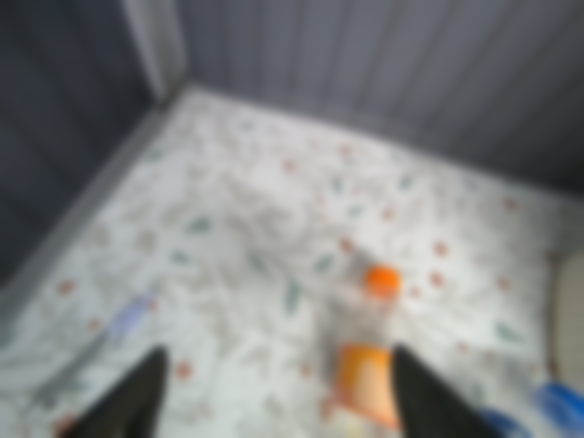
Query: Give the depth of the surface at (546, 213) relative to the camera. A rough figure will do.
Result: around 36 cm
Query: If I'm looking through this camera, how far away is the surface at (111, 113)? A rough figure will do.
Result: around 34 cm
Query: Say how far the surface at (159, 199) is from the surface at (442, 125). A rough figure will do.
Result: around 42 cm
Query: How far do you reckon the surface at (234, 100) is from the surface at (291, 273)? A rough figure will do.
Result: around 28 cm
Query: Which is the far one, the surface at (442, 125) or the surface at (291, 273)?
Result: the surface at (442, 125)
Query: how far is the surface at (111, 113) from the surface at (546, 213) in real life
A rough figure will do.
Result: around 63 cm
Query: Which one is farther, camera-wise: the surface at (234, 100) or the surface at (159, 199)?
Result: the surface at (234, 100)
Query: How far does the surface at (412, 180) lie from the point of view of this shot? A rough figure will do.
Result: around 36 cm
